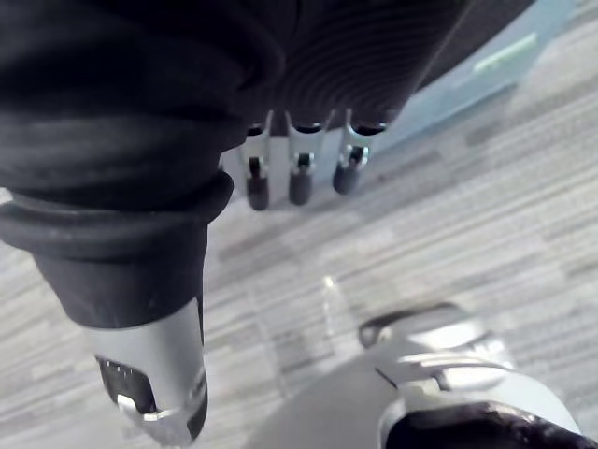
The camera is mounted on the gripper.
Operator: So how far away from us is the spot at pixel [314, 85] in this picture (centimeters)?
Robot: 7.5 cm
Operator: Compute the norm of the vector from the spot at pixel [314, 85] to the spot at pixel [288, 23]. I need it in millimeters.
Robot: 26 mm
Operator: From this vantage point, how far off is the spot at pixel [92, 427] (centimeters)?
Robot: 71.2 cm
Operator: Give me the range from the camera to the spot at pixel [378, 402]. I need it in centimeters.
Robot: 13.2 cm
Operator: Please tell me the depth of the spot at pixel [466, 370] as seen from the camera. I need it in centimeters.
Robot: 14.3 cm
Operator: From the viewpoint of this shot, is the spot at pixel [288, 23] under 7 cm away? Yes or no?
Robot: Yes
